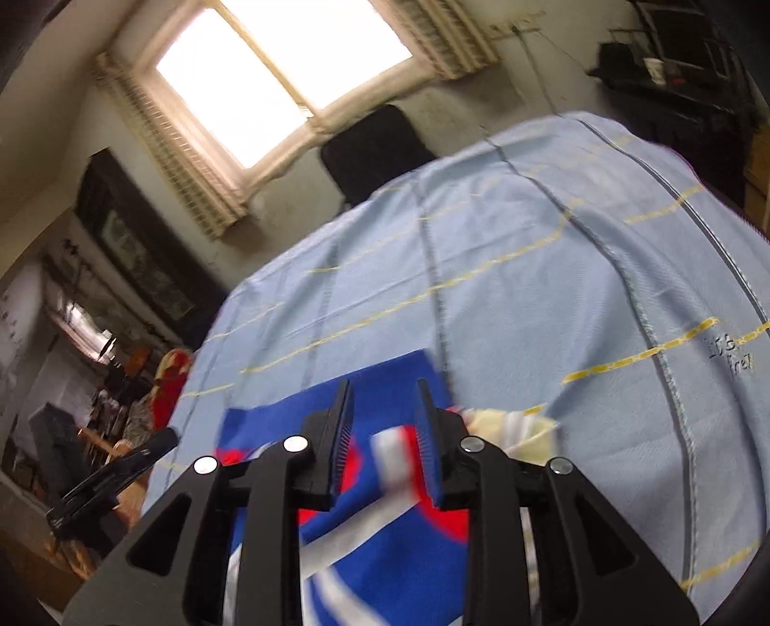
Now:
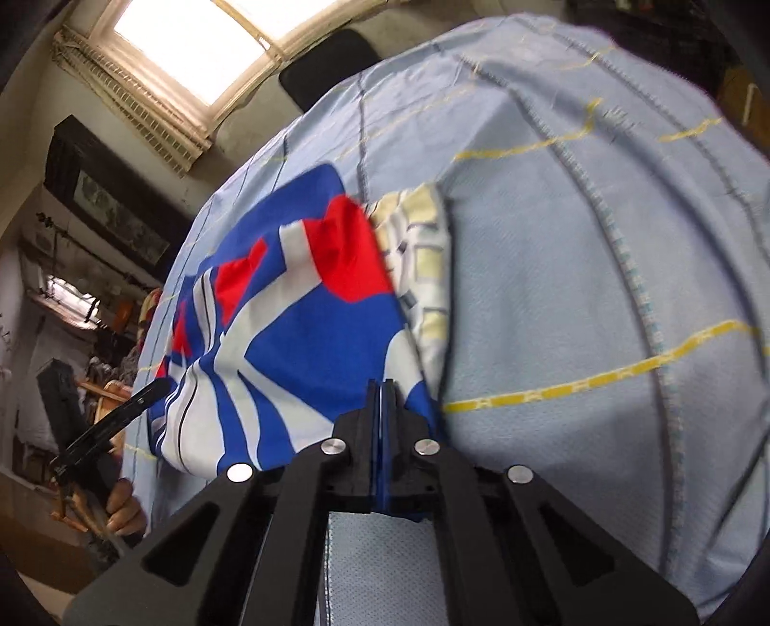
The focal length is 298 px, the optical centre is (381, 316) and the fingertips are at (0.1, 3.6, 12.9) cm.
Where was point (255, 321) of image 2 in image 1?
[344, 542]
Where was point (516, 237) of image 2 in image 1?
[614, 484]
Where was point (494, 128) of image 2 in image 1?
[601, 327]
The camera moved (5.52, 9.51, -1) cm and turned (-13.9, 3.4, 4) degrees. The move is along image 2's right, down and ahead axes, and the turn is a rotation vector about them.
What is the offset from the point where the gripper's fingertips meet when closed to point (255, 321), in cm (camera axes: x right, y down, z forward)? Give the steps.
Match in image 1: (344, 542)
Lens distortion: too large to triangulate
Estimated depth ~ 16.1 cm
Right of the camera ~ -7.3 cm
Down from the camera ~ 0.3 cm
From the fingertips = (right, down, depth) - fingertips = (-7.3, 0.3, 16.1) - (0.1, 3.6, 12.9) = (-7.4, -3.3, 3.2) cm
Is that point where the fingertips would close? no
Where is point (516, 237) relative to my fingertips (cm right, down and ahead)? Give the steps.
Match in image 1: (614, 484)
Lens distortion: too large to triangulate
Estimated depth ~ 13.7 cm
Right of the camera ~ 6.9 cm
Down from the camera ~ -4.1 cm
From the fingertips = (right, down, depth) - fingertips = (6.9, -4.1, 13.7) - (0.1, 3.6, 12.9) = (6.8, -7.7, 0.8) cm
Is that point where the fingertips would close? no
